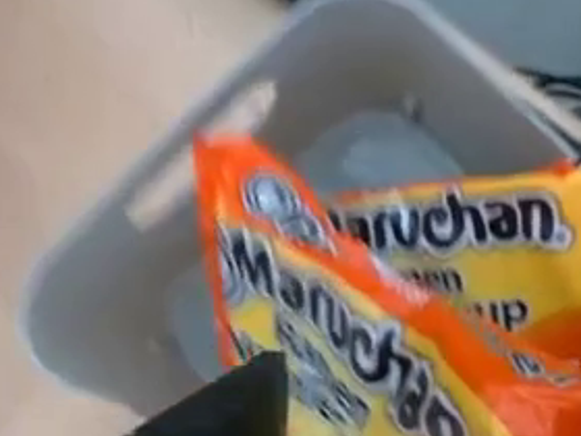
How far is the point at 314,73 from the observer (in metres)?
0.206

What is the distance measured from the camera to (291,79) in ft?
0.662

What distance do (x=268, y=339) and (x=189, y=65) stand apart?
6.91 inches

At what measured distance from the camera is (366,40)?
0.198 m

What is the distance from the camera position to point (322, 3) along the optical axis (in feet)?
0.587

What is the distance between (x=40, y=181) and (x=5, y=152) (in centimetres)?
1.9

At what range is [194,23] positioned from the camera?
0.275m

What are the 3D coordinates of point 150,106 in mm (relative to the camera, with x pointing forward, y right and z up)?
(274, -53, 43)

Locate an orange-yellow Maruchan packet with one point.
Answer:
(401, 426)

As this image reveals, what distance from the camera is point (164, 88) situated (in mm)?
274

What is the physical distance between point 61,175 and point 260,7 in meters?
0.101

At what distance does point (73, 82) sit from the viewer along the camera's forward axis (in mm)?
280

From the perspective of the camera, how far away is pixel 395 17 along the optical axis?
0.603 feet

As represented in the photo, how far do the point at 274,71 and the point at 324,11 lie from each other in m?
0.022

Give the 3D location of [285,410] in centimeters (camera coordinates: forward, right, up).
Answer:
(10.2, -0.1, -2.9)
